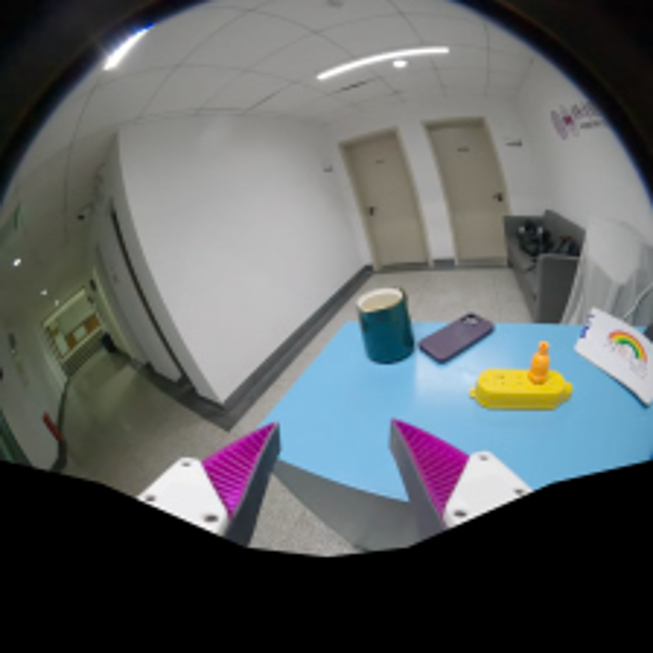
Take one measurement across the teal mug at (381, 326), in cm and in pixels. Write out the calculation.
Physical size: about 8.5 cm
Endpoints: (363, 329), (409, 322)
Size in the image = sqrt((409 - 363)^2 + (329 - 322)^2) = 47 px
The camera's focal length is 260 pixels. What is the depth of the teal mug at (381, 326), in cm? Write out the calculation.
Depth = focal length * physical size / size in the image = 260 * 8.5 / 47 = 47.0 cm
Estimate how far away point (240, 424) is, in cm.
173.4
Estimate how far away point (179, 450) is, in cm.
155.8
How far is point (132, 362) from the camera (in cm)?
357.4
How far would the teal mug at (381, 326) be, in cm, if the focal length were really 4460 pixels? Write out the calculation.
Depth = focal length * physical size / size in the image = 4460 * 8.5 / 47 = 806.6 cm
